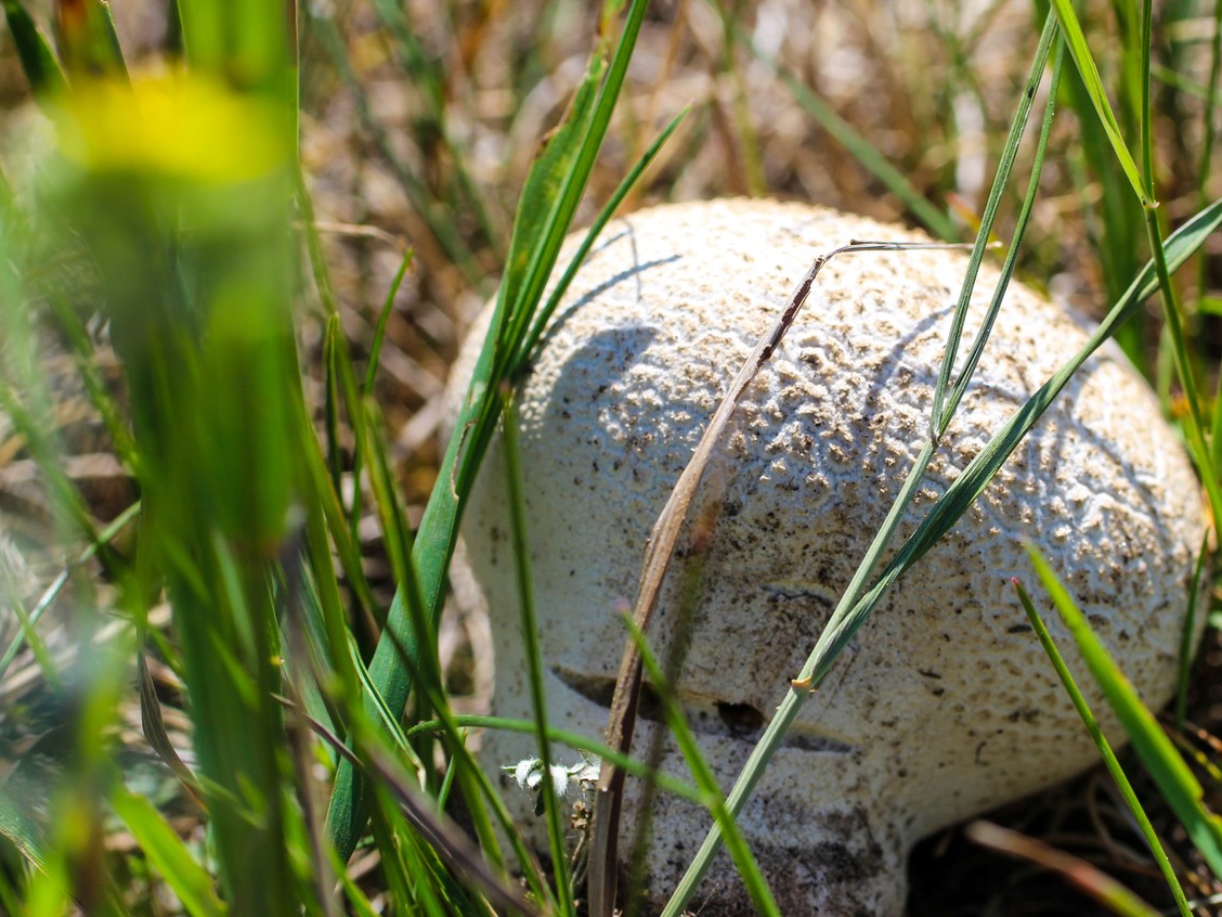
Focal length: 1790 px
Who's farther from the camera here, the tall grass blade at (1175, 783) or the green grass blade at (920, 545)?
green grass blade

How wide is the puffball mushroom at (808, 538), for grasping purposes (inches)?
3.9

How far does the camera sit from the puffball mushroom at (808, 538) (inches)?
10.0

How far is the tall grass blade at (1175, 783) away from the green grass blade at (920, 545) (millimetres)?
50

